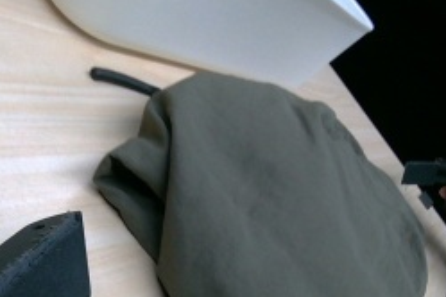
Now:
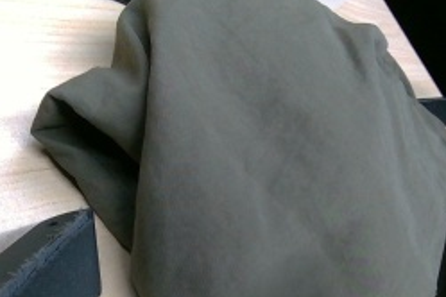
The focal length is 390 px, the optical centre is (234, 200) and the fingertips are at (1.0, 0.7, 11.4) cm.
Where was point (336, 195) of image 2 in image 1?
[296, 218]
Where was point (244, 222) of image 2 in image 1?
[237, 235]
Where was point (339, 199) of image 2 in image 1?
[298, 221]
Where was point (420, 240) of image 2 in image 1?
[363, 256]
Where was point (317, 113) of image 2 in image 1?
[281, 165]
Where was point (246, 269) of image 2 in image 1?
[239, 265]
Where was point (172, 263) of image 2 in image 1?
[190, 259]
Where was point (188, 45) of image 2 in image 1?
[196, 122]
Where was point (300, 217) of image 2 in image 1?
[272, 232]
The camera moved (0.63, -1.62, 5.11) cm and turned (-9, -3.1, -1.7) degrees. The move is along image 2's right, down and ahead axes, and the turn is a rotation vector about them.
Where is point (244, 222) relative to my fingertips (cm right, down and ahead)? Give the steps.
Same point in image 1: (237, 235)
Lens distortion: small
With the camera's turn undone = (237, 235) rotated by (9, 3.1, 1.7) degrees = (258, 174)
Parallax in y = 174 - 222 = -48 px
Pixels from centre = 174 - 200 = -26 px
Depth = (focal length · move down - pixels from centre · move ahead) / parallax = (390 · (-1.62) - (-26) · 5.11) / (-48) = (-631.8 - (-132.86)) / (-48) = -498.94 / (-48) = 10.4 cm
Right of the camera = (x - centre x) · depth / focal length = (244 - 234) · 10.4 / 390 = 0.3 cm
Down from the camera = (y - centre y) · depth / focal length = (222 - 200) · 10.4 / 390 = 0.6 cm
From the fingertips = (right, down, depth) - fingertips = (0.3, 0.6, 10.4) - (1.0, 0.7, 11.4) = (-0.7, -0.1, -1.0) cm
Between the fingers? yes
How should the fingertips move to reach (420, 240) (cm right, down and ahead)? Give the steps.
Same point in image 1: (363, 256)
Lens distortion: small
With the camera's turn undone = (363, 256) rotated by (9, 3.1, 1.7) degrees = (384, 199)
Parallax in y = 199 - 240 = -41 px
Pixels from centre = 199 - 200 = -1 px
Depth = (focal length · move down - pixels from centre · move ahead) / parallax = (390 · (-1.62) - (-1) · 5.11) / (-41) = (-631.8 - (-5.11)) / (-41) = -626.69 / (-41) = 15.3 cm
Right of the camera = (x - centre x) · depth / focal length = (420 - 234) · 15.3 / 390 = 7.3 cm
Down from the camera = (y - centre y) · depth / focal length = (240 - 200) · 15.3 / 390 = 1.6 cm
From the fingertips = (right, down, depth) - fingertips = (7.3, 1.6, 15.3) - (1.0, 0.7, 11.4) = (6.3, 0.9, 3.9) cm
Between the fingers? no
